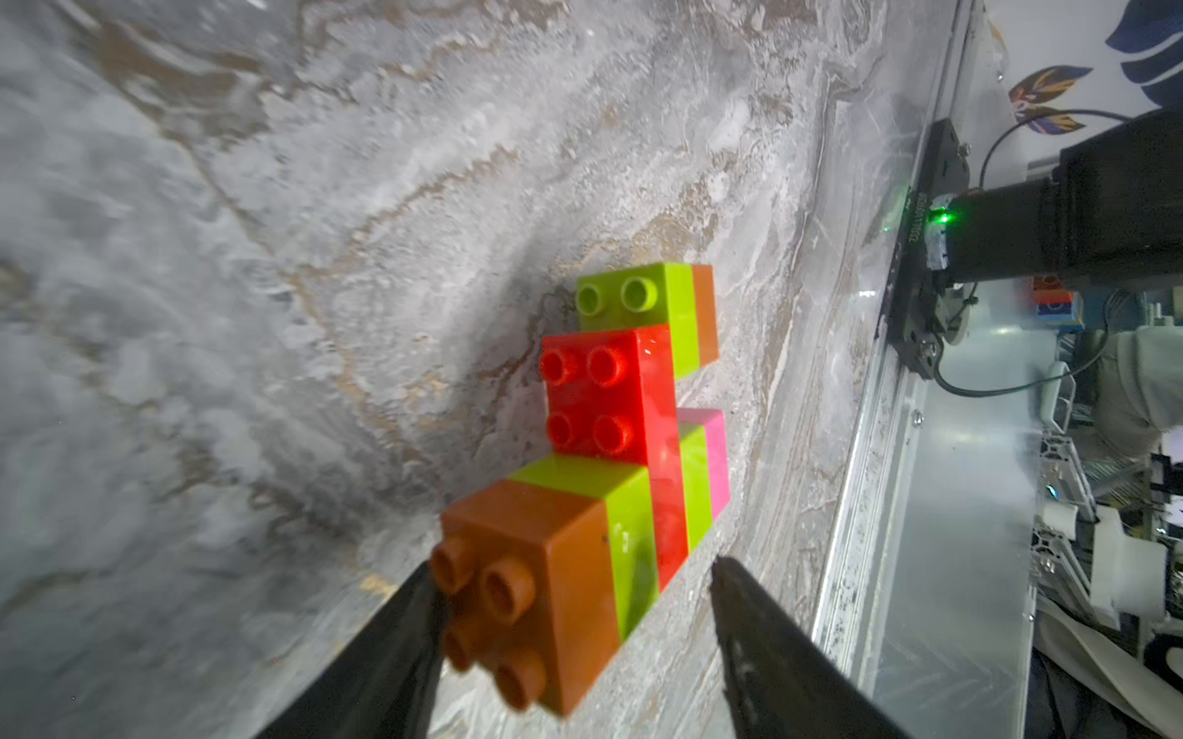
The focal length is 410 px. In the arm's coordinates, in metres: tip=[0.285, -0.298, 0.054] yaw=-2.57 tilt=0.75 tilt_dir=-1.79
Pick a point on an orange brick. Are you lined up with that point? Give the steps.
Orange brick: at (544, 563)
Where the gripper would land, going straight down: (583, 583)
Error right in the picture ≈ -0.020 m
Error up in the picture ≈ 0.015 m
Picture right, in the arm's axes = (cos(yaw), sin(yaw)) = (cos(-2.57), sin(-2.57)) = (-0.841, -0.541)
Picture up, in the arm's axes = (-sin(yaw), cos(yaw)) = (0.541, -0.841)
Move = error right * picture right + error up * picture up = -0.020 * (-0.841, -0.541) + 0.015 * (0.541, -0.841) = (0.025, -0.002) m
Target = tip + move = (0.285, -0.298) + (0.025, -0.002) = (0.310, -0.300) m
Length of the move = sqrt(0.025^2 + (-0.002)^2) = 0.025 m
Lined up (within 0.02 m)? 0.025 >= 0.02, so no
